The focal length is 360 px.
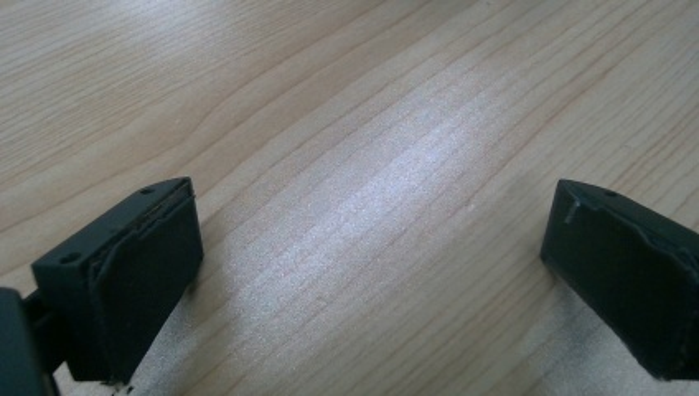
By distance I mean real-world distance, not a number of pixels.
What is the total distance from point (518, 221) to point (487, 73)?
55 millimetres

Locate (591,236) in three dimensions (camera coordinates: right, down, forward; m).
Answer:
(0.049, 0.008, 0.073)

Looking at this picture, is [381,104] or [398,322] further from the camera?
[381,104]

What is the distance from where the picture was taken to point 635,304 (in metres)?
0.064

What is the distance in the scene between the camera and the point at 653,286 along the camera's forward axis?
0.061 metres

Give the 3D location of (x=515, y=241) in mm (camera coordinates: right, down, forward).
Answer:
(47, 12, 101)

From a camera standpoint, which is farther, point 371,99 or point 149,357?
point 371,99

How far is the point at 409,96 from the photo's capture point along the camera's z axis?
0.120 metres

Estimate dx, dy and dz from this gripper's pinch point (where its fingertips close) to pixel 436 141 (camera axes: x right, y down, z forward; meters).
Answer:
(0.017, -0.020, 0.002)

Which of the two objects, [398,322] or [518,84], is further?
[518,84]

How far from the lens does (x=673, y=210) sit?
10.6 centimetres

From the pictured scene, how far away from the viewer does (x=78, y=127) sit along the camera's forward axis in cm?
11.2

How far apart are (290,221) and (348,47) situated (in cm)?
6.8

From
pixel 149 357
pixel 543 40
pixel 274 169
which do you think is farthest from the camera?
pixel 543 40

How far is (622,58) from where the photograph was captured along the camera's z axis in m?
0.129

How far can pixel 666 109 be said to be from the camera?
0.120 metres

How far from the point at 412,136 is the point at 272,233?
53 mm

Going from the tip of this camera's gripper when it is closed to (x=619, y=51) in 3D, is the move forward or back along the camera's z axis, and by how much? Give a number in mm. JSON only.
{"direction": "forward", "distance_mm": 18}

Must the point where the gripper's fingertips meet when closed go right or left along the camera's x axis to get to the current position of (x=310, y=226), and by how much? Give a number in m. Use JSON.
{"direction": "left", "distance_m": 0.021}

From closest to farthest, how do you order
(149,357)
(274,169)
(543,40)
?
(149,357) < (274,169) < (543,40)

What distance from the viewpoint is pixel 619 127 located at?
0.383 feet

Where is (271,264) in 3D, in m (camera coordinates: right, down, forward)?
(-0.021, 0.018, 0.097)

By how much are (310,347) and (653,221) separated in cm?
7.7

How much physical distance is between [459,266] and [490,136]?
0.045m

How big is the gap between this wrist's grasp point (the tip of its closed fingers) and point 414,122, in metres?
0.029

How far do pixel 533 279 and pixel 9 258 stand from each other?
0.465 feet

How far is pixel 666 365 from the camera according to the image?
58 millimetres
